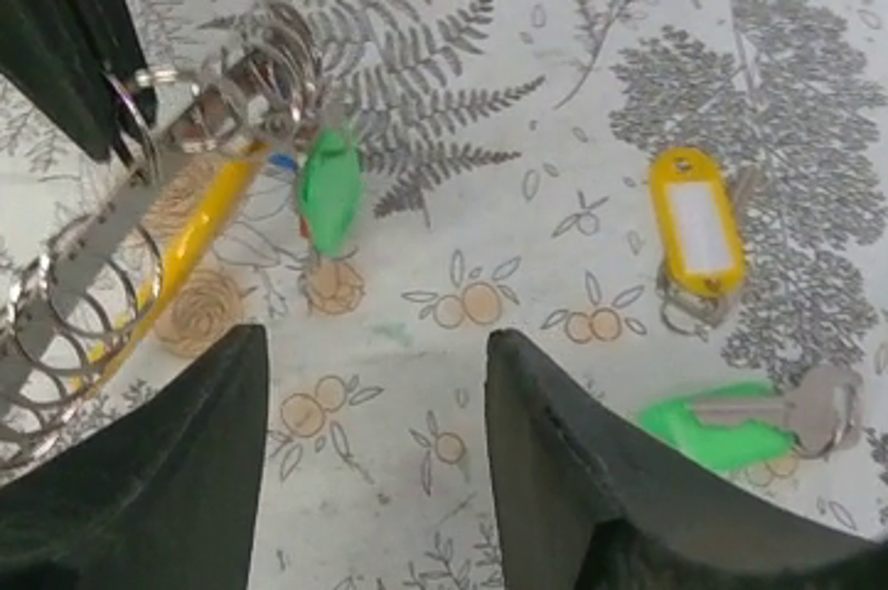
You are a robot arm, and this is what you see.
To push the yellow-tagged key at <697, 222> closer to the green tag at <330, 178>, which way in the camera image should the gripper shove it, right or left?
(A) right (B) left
(B) left
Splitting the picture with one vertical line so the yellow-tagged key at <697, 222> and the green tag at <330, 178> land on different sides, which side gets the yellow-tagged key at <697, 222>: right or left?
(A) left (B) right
(B) right
